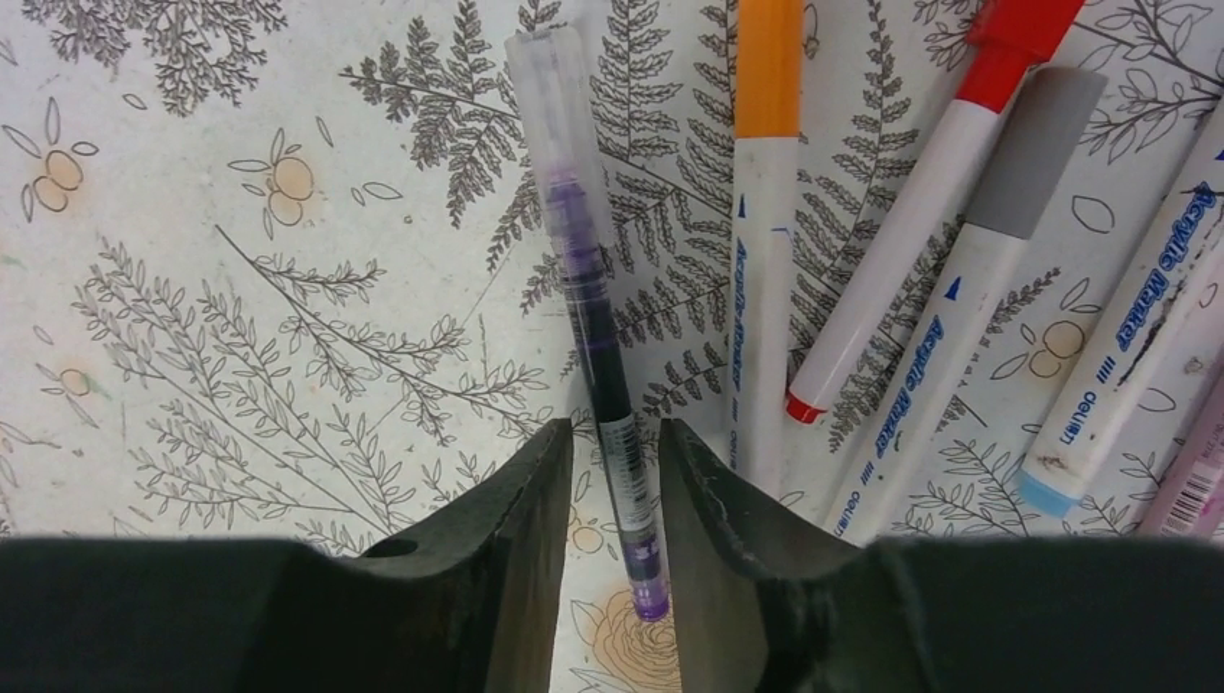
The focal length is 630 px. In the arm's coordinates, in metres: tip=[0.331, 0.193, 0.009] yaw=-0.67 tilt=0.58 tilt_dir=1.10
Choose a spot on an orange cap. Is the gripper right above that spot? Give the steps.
Orange cap: pixel (767, 71)
Where the gripper would land: (614, 430)
Offset right in the picture: about 0.030 m
Offset up in the picture: about 0.078 m
Picture right, in the arm's axes = (cos(yaw), sin(yaw)) = (cos(-0.67), sin(-0.67)) = (0.784, -0.621)
Picture up, in the arm's axes = (-sin(yaw), cos(yaw)) = (0.621, 0.784)
Move = offset right * picture right + offset up * picture up = 0.030 * (0.784, -0.621) + 0.078 * (0.621, 0.784) = (0.072, 0.043) m
Goal = tip + move = (0.331, 0.193) + (0.072, 0.043) = (0.403, 0.236) m
Length of the move = sqrt(0.072^2 + 0.043^2) = 0.084 m
Lined up (within 0.02 m)? 0.084 >= 0.02, so no
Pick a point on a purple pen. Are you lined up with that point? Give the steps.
Purple pen: pixel (546, 51)
Where the gripper would land: (614, 430)
Offset right in the picture: about -0.015 m
Offset up in the picture: about 0.083 m
Picture right, in the arm's axes = (cos(yaw), sin(yaw)) = (cos(-0.67), sin(-0.67)) = (0.784, -0.621)
Picture up, in the arm's axes = (-sin(yaw), cos(yaw)) = (0.621, 0.784)
Move = offset right * picture right + offset up * picture up = -0.015 * (0.784, -0.621) + 0.083 * (0.621, 0.784) = (0.040, 0.074) m
Goal = tip + move = (0.331, 0.193) + (0.040, 0.074) = (0.371, 0.267) m
Length of the move = sqrt(0.040^2 + 0.074^2) = 0.084 m
Lined up (within 0.02 m)? 0.084 >= 0.02, so no
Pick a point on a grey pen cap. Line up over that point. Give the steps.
Grey pen cap: pixel (1055, 101)
Where the gripper would land: (614, 430)
Offset right in the picture: about 0.083 m
Offset up in the picture: about 0.072 m
Picture right, in the arm's axes = (cos(yaw), sin(yaw)) = (cos(-0.67), sin(-0.67)) = (0.784, -0.621)
Picture up, in the arm's axes = (-sin(yaw), cos(yaw)) = (0.621, 0.784)
Move = offset right * picture right + offset up * picture up = 0.083 * (0.784, -0.621) + 0.072 * (0.621, 0.784) = (0.110, 0.005) m
Goal = tip + move = (0.331, 0.193) + (0.110, 0.005) = (0.441, 0.198) m
Length of the move = sqrt(0.110^2 + 0.005^2) = 0.110 m
Lined up to begin with (within 0.02 m)? 0.110 >= 0.02, so no
